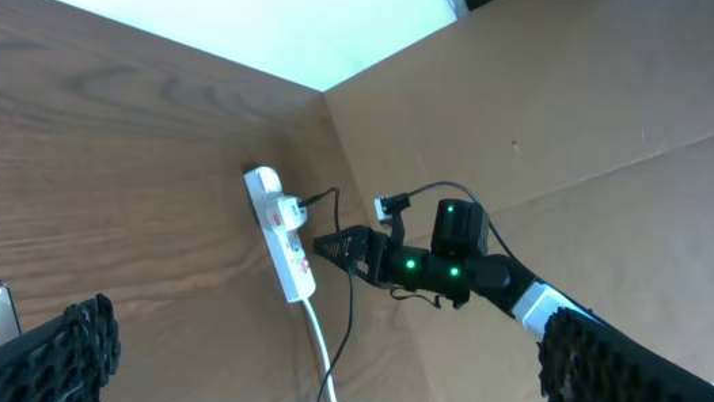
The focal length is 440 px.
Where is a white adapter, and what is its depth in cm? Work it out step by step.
Pixel: (280, 213)
Edges: (265, 167), (310, 295)
Apparent size = sqrt((310 - 265)^2 + (295 - 167)^2) = 136 px
Actual size ≈ 20.4 cm
Depth = focal length * actual size / apparent size = 440 * 20.4 / 136 = 66.0 cm
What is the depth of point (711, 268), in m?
0.752
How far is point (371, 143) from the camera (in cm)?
103.0
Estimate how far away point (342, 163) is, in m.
1.043
